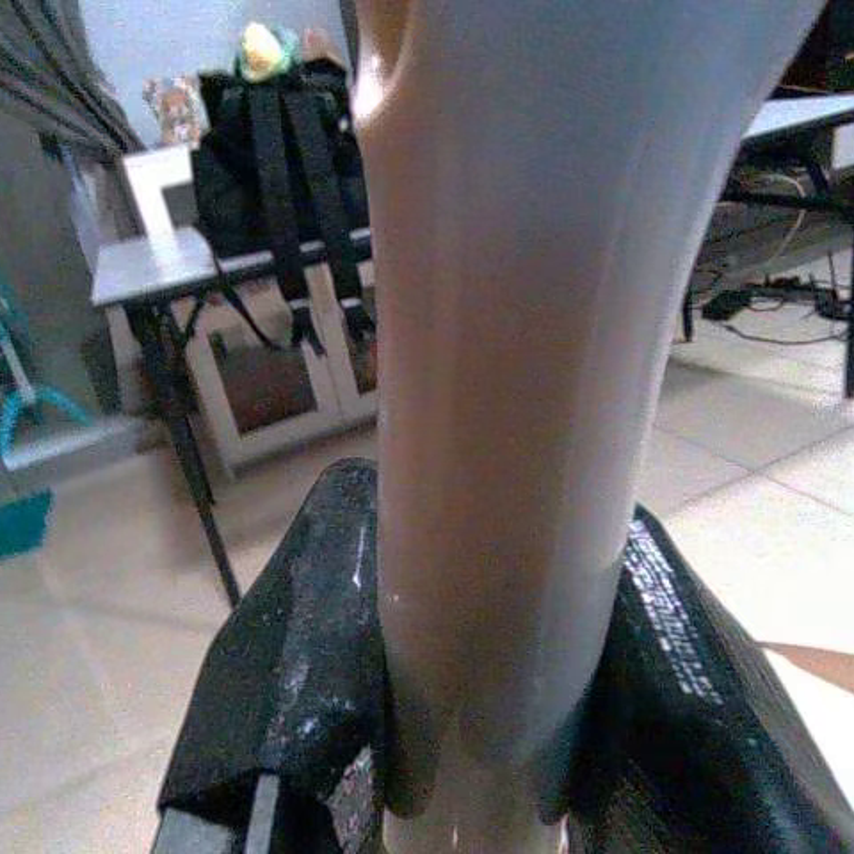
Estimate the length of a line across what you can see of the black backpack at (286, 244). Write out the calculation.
Real size ≈ 34.1 cm
Edge pixels: (265, 82), (299, 342)
Apparent size = √((299 − 265)² + (342 − 82)²) = 262 px
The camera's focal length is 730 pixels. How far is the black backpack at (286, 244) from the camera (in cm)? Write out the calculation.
Depth = focal length × real size ÷ apparent size = 730 × 34.1 ÷ 262 = 95.0 cm
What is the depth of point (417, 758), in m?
0.065
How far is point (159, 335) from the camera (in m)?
1.073
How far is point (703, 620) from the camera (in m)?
0.063
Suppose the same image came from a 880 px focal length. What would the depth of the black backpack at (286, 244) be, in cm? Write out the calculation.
Depth = focal length × real size ÷ apparent size = 880 × 34.1 ÷ 262 = 114.5 cm
